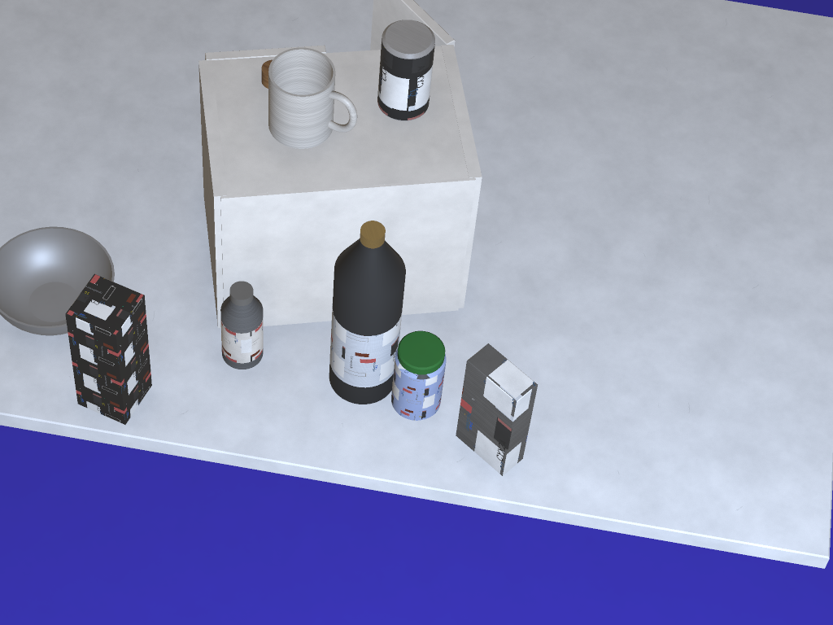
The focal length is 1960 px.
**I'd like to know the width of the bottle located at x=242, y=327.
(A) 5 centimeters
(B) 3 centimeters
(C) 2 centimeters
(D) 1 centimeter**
A

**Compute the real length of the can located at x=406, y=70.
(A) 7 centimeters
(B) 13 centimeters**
B

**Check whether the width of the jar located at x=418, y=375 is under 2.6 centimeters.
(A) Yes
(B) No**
B

